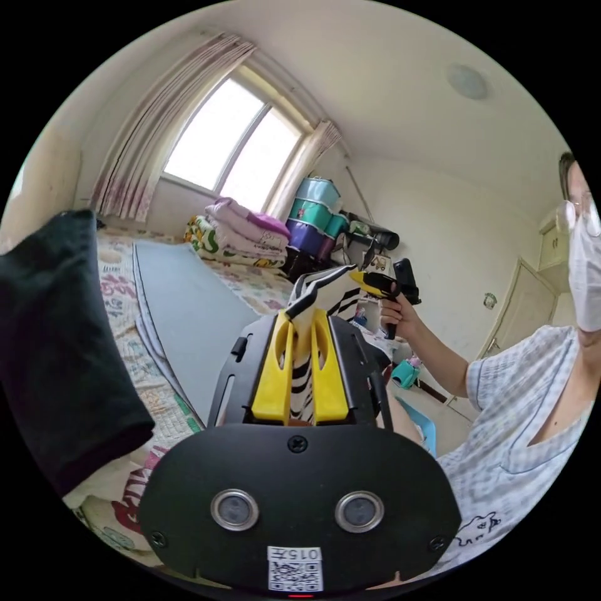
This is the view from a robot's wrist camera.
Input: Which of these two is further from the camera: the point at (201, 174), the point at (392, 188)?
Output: the point at (392, 188)
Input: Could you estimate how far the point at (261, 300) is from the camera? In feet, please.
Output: 4.4 ft
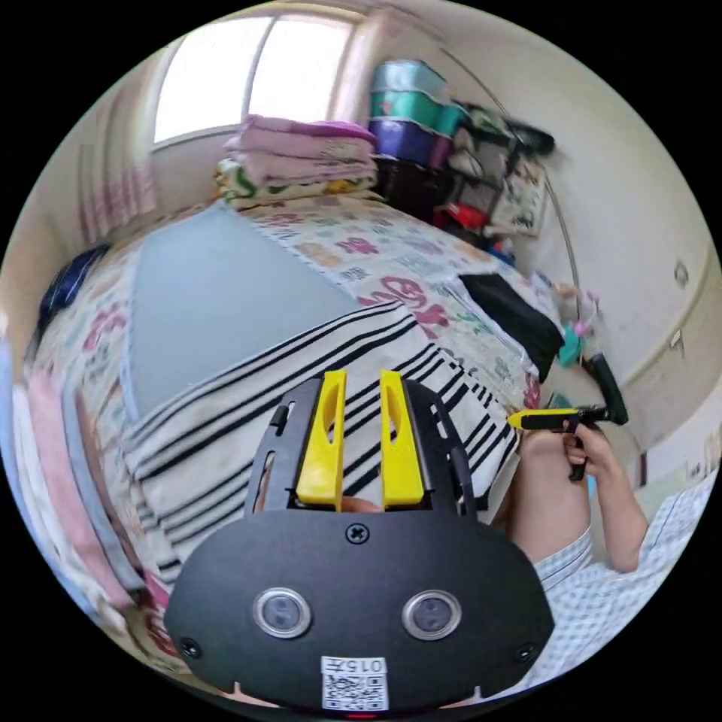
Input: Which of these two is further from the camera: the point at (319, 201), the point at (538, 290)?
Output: the point at (319, 201)
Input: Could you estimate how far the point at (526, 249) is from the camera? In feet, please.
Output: 5.7 ft
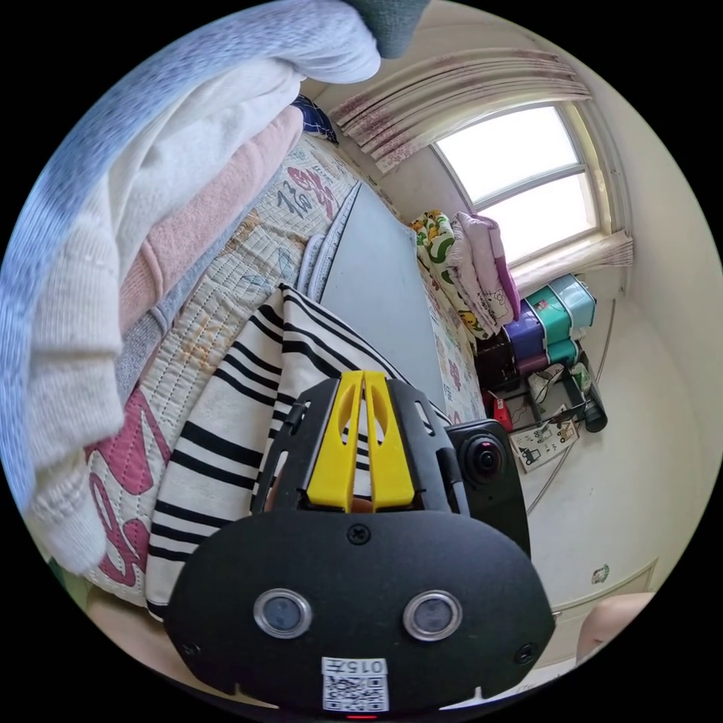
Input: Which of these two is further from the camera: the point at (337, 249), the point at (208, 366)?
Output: the point at (337, 249)
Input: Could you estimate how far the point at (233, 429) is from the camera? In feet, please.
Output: 0.7 ft
